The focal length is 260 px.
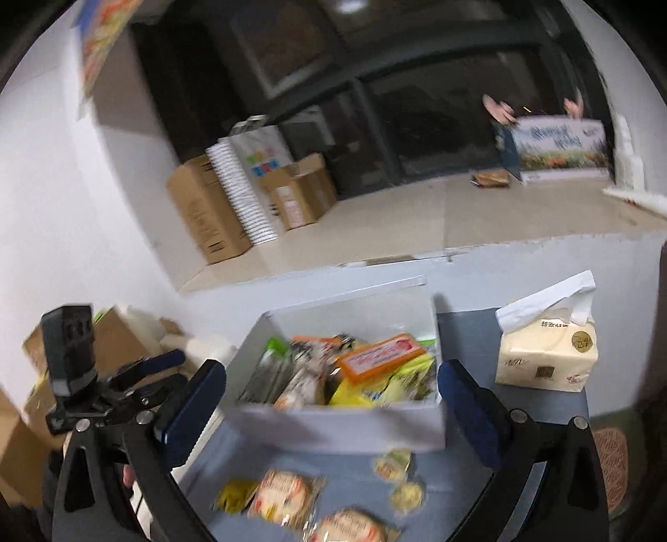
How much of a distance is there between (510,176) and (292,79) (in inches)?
33.87

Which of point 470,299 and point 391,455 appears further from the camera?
point 470,299

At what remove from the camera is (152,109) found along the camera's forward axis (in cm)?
70.1

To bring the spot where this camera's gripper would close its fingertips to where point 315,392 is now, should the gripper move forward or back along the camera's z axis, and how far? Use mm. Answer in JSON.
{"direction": "forward", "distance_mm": 169}

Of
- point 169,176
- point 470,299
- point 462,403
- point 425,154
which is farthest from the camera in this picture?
point 169,176

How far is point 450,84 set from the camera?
55.7 cm

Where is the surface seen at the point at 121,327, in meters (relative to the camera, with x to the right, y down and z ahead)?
(-0.720, 0.137, 0.668)

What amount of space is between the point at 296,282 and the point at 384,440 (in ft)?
1.22

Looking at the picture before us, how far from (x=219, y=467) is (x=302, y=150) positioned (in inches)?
41.42

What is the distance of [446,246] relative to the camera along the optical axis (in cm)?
37.0

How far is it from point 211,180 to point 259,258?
337 mm

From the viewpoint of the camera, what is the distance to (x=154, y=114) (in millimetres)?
713

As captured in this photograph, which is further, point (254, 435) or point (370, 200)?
point (370, 200)

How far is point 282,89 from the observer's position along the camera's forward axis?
0.81m

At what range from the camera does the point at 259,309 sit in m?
0.66

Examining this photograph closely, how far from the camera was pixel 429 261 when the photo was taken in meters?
0.38

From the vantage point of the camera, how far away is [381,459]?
233mm

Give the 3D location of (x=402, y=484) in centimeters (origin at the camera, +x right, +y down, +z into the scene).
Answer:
(7.8, 20.6, 20.2)

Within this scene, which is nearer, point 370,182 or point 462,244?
point 462,244

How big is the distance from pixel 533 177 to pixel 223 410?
0.78 metres

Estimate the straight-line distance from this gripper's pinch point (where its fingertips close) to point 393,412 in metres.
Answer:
0.11

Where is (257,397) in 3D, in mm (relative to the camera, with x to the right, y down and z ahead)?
(-109, 166, 358)

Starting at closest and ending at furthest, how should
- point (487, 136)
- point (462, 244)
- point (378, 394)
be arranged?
point (378, 394) → point (462, 244) → point (487, 136)

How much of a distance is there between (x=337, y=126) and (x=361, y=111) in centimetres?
11.2

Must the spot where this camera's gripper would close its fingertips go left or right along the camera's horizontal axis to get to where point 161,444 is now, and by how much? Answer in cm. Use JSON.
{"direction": "left", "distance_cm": 5.2}

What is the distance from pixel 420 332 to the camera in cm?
39.1

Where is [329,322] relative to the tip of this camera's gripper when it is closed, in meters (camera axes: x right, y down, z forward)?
(0.001, 0.020, 0.296)
